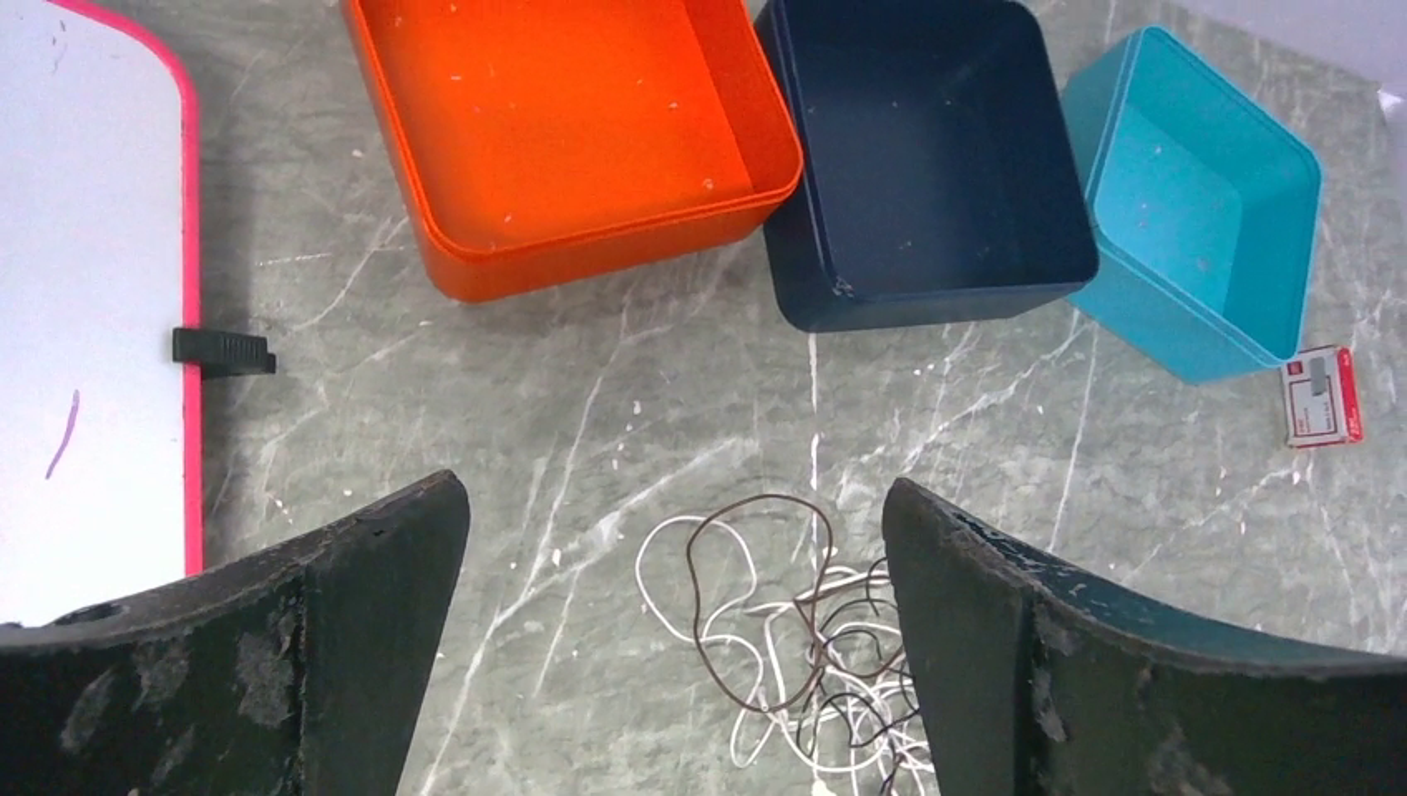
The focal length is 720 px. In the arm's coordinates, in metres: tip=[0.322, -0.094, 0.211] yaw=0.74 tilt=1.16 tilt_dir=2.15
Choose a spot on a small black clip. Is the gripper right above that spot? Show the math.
Small black clip: pixel (231, 355)
Spot straight below the gripper: (537, 536)
Gap right in the picture ≈ -0.126 m
Gap up in the picture ≈ 0.062 m
Picture right, in the arm's axes = (cos(yaw), sin(yaw)) = (cos(0.74), sin(0.74)) = (0.738, 0.674)
Picture up, in the arm's axes = (-sin(yaw), cos(yaw)) = (-0.674, 0.738)
Move = gap right × picture right + gap up × picture up = -0.126 × (0.738, 0.674) + 0.062 × (-0.674, 0.738) = (-0.135, -0.039) m
Target = tip + move = (0.322, -0.094) + (-0.135, -0.039) = (0.187, -0.133) m
Length of the move = √((-0.135)² + (-0.039)²) = 0.141 m
Lined up (within 0.02 m)? 0.141 ≥ 0.02, so no
